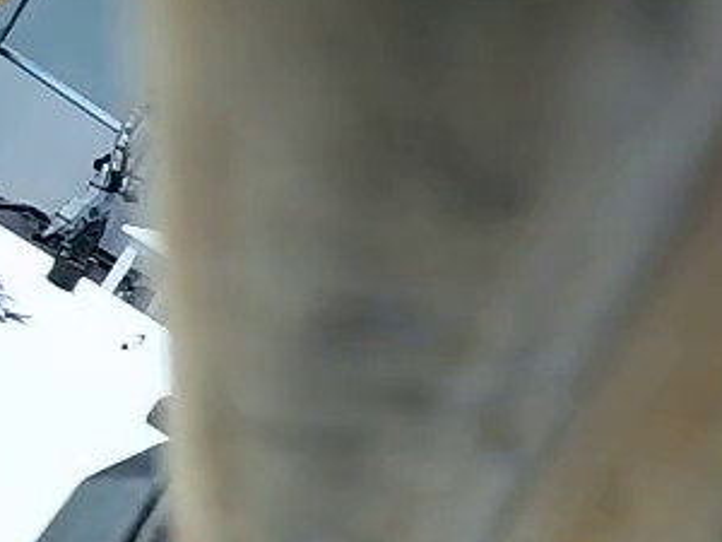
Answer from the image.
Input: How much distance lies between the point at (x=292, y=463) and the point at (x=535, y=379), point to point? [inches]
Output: Straight-line distance, the point at (x=292, y=463) to the point at (x=535, y=379): 0.6 in.
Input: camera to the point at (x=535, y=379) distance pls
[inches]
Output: Along the camera's viewing axis, the point at (x=535, y=379) is 1.6 in out.
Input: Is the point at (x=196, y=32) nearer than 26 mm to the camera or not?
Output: No
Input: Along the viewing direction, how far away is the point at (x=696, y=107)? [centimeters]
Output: The distance between the lens and the point at (x=696, y=107) is 3.7 cm.
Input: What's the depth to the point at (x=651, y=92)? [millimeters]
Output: The point at (x=651, y=92) sits 37 mm from the camera.
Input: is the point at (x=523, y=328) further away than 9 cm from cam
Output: No
